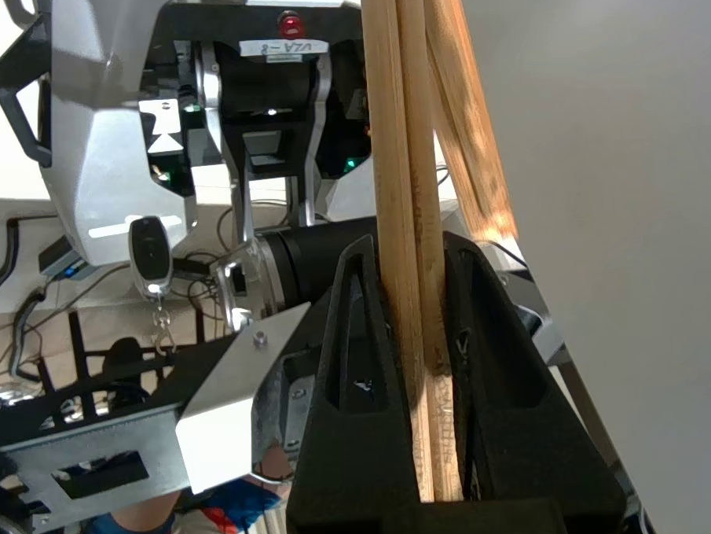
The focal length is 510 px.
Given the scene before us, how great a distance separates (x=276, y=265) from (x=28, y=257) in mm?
933

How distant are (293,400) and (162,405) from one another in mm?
96

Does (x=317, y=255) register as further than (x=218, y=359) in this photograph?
Yes

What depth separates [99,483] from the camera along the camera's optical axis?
1.237 feet

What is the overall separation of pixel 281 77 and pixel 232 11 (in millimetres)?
158

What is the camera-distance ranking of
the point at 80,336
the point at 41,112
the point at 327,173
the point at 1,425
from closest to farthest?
the point at 1,425, the point at 41,112, the point at 327,173, the point at 80,336

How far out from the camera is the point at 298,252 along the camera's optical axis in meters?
0.46

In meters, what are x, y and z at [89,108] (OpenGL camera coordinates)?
(-0.287, 0.171, -0.563)

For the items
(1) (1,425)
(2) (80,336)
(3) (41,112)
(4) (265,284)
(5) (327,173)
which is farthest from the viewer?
(2) (80,336)

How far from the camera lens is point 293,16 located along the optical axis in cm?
52.9

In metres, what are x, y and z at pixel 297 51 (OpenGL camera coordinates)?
(-0.065, 0.242, -0.578)

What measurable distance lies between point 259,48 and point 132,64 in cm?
13.0

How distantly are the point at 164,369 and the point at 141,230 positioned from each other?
0.10 meters

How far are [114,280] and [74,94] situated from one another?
859 mm

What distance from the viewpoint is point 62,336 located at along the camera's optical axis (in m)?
1.44

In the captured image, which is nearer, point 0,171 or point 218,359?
point 218,359

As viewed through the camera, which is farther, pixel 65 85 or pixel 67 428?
pixel 65 85

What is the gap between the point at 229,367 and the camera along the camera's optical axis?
359mm

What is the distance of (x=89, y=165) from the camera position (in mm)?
635

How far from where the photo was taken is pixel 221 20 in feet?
1.68

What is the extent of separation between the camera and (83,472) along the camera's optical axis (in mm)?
376

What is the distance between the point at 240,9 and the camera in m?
0.51

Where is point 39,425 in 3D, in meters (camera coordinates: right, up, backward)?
(-0.194, -0.098, -0.318)
